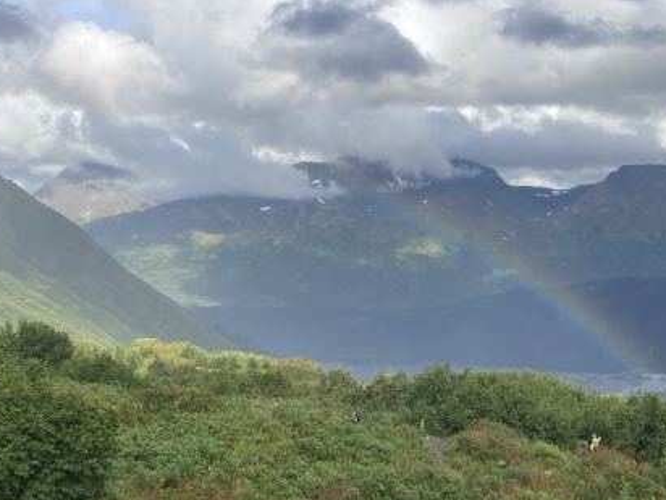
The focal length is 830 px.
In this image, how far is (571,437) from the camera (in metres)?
51.9

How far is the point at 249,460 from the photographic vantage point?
1138 inches

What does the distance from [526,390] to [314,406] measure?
23210mm

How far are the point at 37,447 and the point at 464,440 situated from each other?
86.4ft

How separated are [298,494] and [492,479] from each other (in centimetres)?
1104

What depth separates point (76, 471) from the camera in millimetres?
21016

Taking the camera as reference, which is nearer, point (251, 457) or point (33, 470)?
point (33, 470)

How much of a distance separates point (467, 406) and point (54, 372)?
26.3 metres

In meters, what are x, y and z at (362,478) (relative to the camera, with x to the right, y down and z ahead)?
(1.08, 8.06, 28.82)

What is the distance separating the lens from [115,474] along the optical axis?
83.7 feet

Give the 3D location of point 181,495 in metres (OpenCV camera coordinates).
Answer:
(-4.35, 7.25, 24.75)

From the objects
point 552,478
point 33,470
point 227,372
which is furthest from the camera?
point 227,372

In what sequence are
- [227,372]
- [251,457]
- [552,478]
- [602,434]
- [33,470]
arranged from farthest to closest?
[227,372] > [602,434] > [552,478] > [251,457] > [33,470]

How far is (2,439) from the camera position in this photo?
20.2m

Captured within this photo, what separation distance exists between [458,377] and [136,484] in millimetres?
39575

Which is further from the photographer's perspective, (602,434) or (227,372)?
(227,372)

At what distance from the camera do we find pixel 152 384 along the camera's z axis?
141 ft

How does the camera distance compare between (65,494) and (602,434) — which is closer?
(65,494)

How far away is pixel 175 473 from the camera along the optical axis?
26.4 meters

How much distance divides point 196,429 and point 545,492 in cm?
1483

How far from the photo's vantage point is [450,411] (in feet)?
182

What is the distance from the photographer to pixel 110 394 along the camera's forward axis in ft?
128

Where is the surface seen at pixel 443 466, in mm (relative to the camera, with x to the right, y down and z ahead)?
(4634, 9089, 33793)
